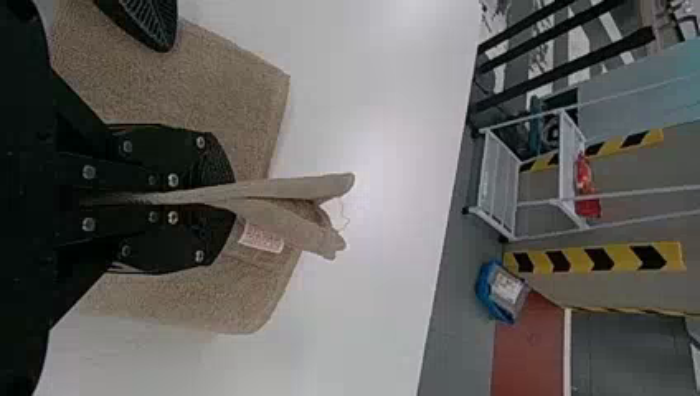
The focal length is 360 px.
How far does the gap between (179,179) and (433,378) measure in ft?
5.678

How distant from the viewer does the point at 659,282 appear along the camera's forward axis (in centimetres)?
170.3

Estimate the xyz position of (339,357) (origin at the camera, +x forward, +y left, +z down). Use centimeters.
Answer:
(34.7, 1.6, 15.6)

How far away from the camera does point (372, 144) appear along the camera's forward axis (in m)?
0.426

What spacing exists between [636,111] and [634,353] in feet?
8.678

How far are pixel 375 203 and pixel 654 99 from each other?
216.6 cm

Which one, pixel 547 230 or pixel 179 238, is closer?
pixel 179 238

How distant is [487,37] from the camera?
2.449 m

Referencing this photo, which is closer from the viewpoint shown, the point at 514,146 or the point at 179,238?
the point at 179,238

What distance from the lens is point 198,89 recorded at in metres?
0.287

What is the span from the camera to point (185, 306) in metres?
0.262

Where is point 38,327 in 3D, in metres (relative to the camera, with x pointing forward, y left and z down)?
(0.101, 0.090, 0.037)

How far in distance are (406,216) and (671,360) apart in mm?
5330

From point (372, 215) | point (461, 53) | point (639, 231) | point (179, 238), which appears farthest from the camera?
point (639, 231)

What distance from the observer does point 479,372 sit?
1.837 metres

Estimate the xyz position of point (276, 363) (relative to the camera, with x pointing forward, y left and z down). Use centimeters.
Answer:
(30.7, 6.8, 14.4)

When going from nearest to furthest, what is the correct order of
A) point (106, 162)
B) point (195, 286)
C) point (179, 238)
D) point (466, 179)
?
1. point (106, 162)
2. point (179, 238)
3. point (195, 286)
4. point (466, 179)

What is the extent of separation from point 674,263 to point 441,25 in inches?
64.66

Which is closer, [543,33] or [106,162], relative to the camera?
[106,162]

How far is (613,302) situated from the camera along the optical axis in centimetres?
209.1

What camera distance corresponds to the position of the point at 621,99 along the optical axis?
1.986 metres

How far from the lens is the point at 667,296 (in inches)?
71.40

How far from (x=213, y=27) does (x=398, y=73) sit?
244mm
